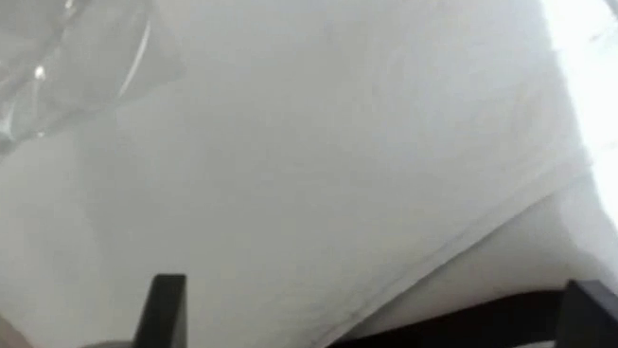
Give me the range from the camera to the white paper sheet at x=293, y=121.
28.9 centimeters.
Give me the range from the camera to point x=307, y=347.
33.9 centimeters.
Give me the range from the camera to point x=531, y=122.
28.8 centimeters.
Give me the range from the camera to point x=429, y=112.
28.6 centimeters.
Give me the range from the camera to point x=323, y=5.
26.6 centimeters.
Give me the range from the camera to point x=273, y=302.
32.7 centimeters.
